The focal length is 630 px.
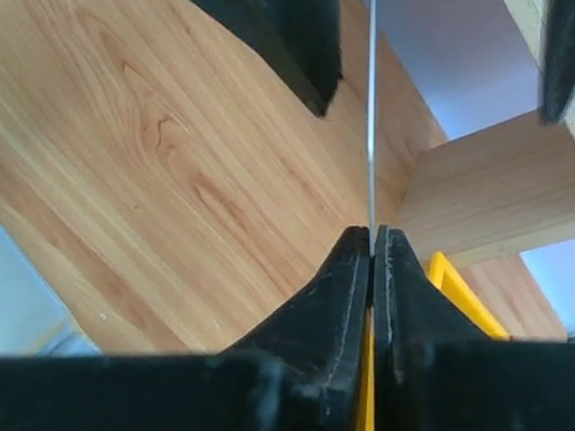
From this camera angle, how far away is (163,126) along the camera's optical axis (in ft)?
1.315

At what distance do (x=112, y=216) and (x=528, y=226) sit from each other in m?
0.280

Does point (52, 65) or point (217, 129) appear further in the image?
point (217, 129)

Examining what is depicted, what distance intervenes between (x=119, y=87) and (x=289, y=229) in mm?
155

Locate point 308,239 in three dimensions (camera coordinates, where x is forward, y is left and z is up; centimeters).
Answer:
(47.8, -1.7, -1.8)

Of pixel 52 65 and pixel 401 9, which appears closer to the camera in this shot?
pixel 52 65

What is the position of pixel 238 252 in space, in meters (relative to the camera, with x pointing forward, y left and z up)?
(0.420, 0.030, -0.024)

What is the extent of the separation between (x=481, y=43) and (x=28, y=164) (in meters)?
0.496

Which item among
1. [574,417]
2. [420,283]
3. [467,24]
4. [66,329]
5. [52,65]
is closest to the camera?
[574,417]

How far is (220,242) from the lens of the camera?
0.411 meters

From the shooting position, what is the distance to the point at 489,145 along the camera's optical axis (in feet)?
1.874

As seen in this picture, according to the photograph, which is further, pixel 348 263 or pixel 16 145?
pixel 16 145

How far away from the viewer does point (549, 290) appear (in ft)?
2.751

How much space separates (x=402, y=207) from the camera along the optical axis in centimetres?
58.5

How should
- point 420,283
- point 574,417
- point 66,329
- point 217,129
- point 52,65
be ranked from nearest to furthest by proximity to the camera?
1. point 574,417
2. point 420,283
3. point 66,329
4. point 52,65
5. point 217,129

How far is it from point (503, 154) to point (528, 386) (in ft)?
1.775

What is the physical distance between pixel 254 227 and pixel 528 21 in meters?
0.222

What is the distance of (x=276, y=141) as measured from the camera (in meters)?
0.480

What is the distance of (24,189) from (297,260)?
0.198 m

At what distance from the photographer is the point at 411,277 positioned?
0.350ft

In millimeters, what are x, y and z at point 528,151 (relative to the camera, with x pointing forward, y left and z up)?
(518, -207, 54)

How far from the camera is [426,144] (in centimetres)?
67.6

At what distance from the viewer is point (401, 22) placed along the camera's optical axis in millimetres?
668
